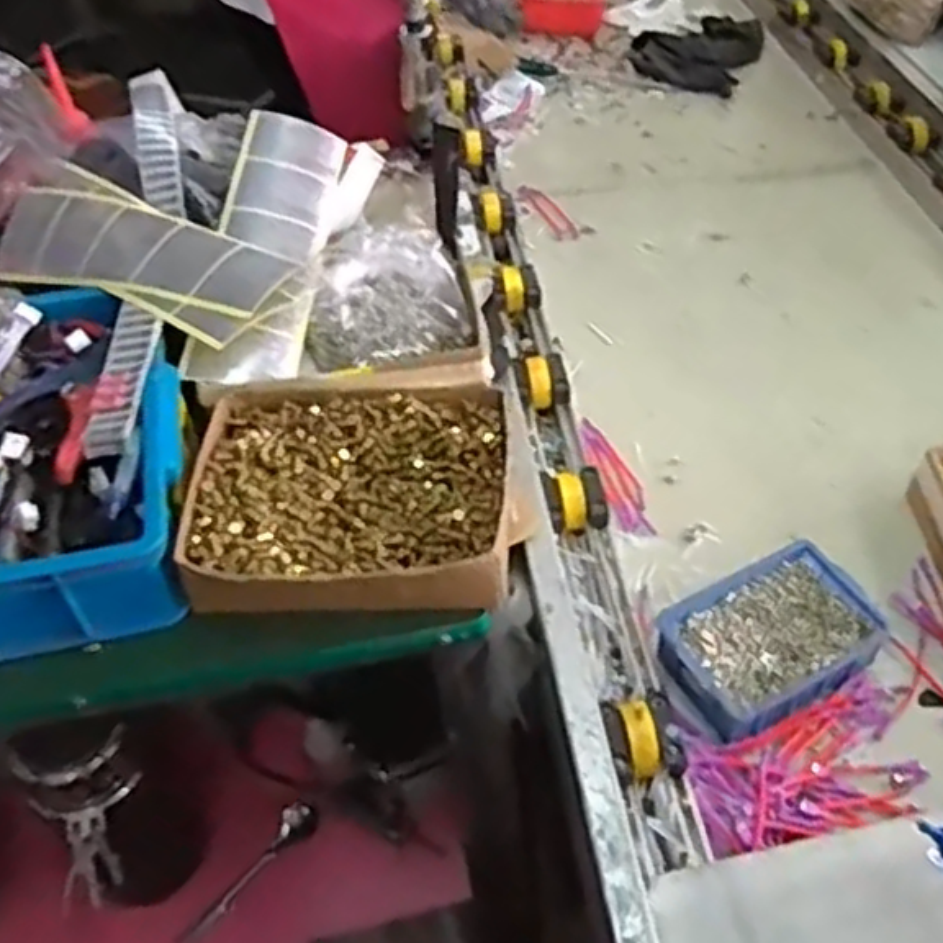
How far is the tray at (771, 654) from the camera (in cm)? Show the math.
Edges: (669, 695), (859, 588)
True size ≈ 15.9 cm
Size in pixels = √((859 − 669)² + (695 − 588)²) = 218 px
Focal length ≈ 990 px
Distance = focal length × true size / size in pixels = 990 × 15.9 / 218 = 72.2 cm
